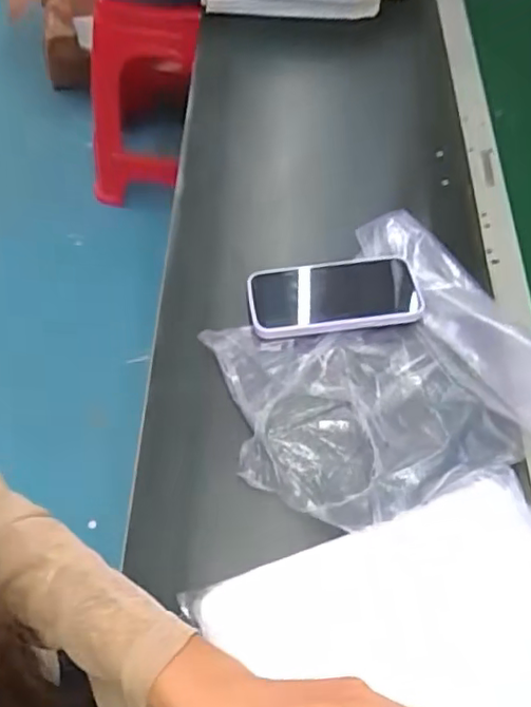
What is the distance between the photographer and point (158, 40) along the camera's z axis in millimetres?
1406

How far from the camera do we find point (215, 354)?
567 mm

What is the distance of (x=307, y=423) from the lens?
531 mm

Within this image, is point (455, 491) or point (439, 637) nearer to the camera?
point (439, 637)

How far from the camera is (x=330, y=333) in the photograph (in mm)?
574

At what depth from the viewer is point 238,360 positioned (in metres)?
0.567

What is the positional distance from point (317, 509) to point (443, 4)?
765 millimetres

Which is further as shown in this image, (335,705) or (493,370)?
(493,370)

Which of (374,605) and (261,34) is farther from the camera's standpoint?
(261,34)

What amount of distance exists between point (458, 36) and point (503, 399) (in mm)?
588

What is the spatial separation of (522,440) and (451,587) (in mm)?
134

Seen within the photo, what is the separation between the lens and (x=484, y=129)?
773 millimetres

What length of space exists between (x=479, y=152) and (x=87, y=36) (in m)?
1.346

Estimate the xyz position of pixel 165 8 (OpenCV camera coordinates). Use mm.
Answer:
(-192, -630, 1296)

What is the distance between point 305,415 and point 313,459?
40 mm

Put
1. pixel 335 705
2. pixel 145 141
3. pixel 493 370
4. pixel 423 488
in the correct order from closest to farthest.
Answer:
pixel 335 705 < pixel 423 488 < pixel 493 370 < pixel 145 141

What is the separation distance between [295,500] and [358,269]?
24.9 centimetres

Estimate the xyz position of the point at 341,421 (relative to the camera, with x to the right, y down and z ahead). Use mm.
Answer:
(61, 59, 534)

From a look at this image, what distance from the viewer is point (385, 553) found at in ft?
1.474

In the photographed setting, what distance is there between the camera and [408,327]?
0.582 m

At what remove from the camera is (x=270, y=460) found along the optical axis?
505 millimetres

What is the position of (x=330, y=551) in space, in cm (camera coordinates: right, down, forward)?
(4.6, 14.3, 45.2)

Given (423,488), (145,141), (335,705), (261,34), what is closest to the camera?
(335,705)
